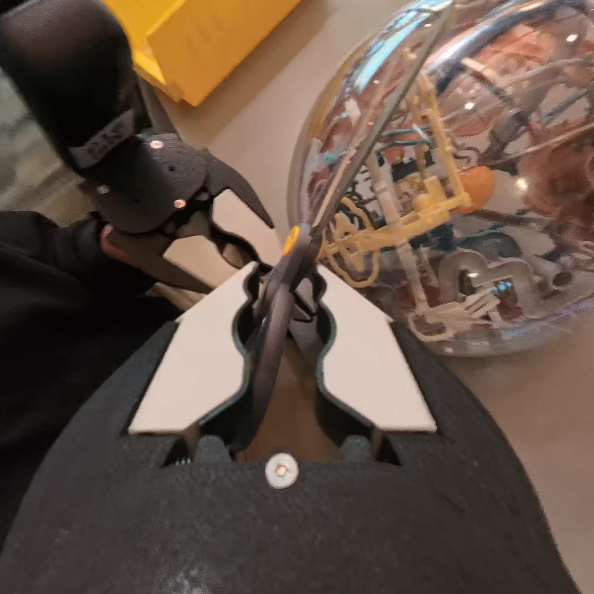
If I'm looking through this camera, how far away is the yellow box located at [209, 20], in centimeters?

The yellow box located at [209, 20] sits about 33.9 centimeters away.

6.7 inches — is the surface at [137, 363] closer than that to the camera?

yes

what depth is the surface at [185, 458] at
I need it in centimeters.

Estimated at 6.2 centimeters.

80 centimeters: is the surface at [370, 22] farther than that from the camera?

no

